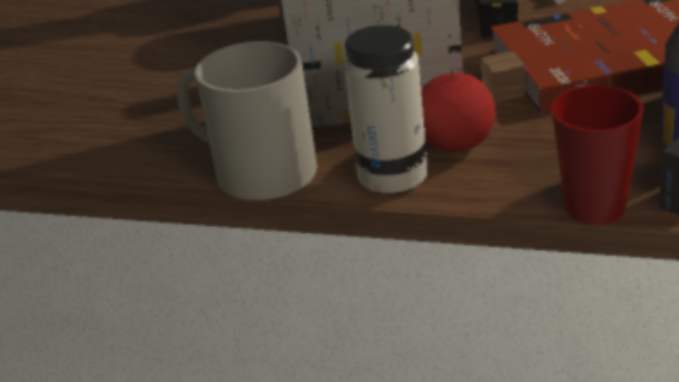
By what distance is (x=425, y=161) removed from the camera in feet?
3.250

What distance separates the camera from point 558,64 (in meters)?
1.091

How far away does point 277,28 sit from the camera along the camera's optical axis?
1.281 metres

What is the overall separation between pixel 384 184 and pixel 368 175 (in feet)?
0.050

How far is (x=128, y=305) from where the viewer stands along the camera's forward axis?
2054mm

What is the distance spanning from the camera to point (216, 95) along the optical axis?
95.4 cm

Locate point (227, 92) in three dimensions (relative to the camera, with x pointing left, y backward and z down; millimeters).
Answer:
(91, -946, -81)

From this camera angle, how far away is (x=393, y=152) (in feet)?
3.139

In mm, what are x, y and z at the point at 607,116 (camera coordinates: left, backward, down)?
(-221, -919, -62)

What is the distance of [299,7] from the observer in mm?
1024

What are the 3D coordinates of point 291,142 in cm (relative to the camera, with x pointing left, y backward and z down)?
(4.1, -98.3, -4.2)

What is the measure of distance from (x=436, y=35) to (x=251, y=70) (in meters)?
0.172

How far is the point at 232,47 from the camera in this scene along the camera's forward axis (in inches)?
39.83

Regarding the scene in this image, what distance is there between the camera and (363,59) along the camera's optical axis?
2.997 feet
